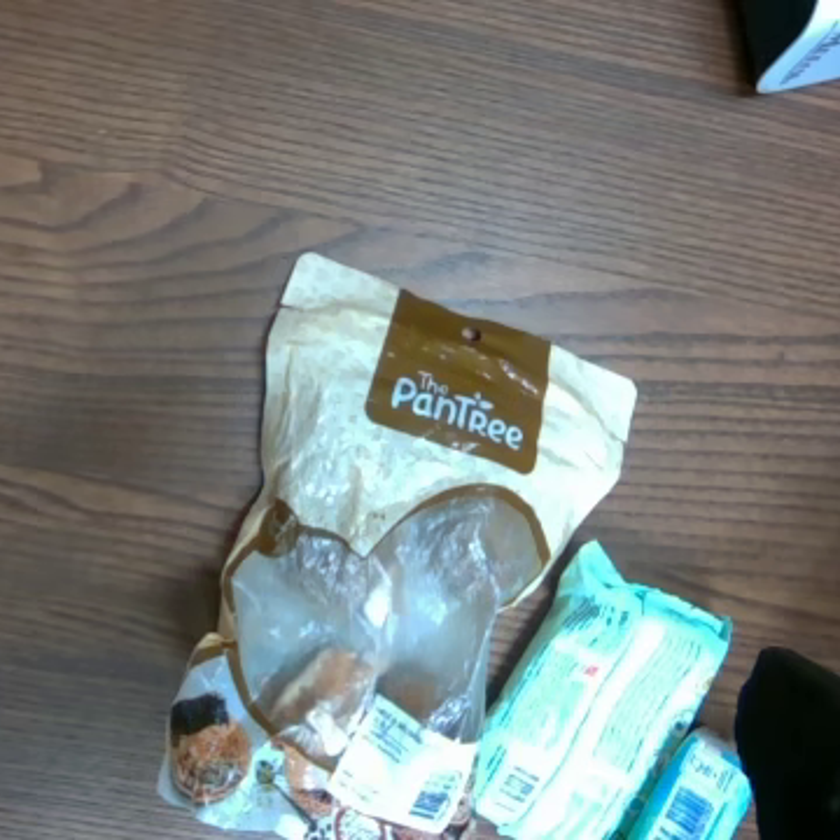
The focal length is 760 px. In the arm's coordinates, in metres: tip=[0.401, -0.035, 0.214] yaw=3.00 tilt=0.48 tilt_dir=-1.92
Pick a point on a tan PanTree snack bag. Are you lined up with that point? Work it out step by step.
Tan PanTree snack bag: at (446, 428)
Going straight down, the gripper lands at: (283, 515)
Error right in the picture: about 0.061 m
Error up in the picture: about 0.033 m
Picture right, in the arm's axes = (cos(yaw), sin(yaw)) = (cos(3.00), sin(3.00)) = (-0.990, 0.141)
Picture up, in the arm's axes = (-sin(yaw), cos(yaw)) = (-0.141, -0.990)
Move = error right * picture right + error up * picture up = 0.061 * (-0.990, 0.141) + 0.033 * (-0.141, -0.990) = (-0.065, -0.024) m
Goal = tip + move = (0.401, -0.035) + (-0.065, -0.024) = (0.336, -0.059) m
Distance to move = sqrt((-0.065)^2 + (-0.024)^2) = 0.069 m
Lined up (within 0.02 m)? 0.069 >= 0.02, so no
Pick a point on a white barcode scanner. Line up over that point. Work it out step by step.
White barcode scanner: at (815, 38)
Going straight down, the gripper lands at: (283, 515)
Error right in the picture: about 0.201 m
Error up in the picture: about 0.184 m
Picture right, in the arm's axes = (cos(yaw), sin(yaw)) = (cos(3.00), sin(3.00)) = (-0.990, 0.141)
Picture up, in the arm's axes = (-sin(yaw), cos(yaw)) = (-0.141, -0.990)
Move = error right * picture right + error up * picture up = 0.201 * (-0.990, 0.141) + 0.184 * (-0.141, -0.990) = (-0.225, -0.154) m
Goal = tip + move = (0.401, -0.035) + (-0.225, -0.154) = (0.176, -0.189) m
Distance to move = sqrt((-0.225)^2 + (-0.154)^2) = 0.273 m
Lined up already (within 0.02 m)? 0.273 >= 0.02, so no
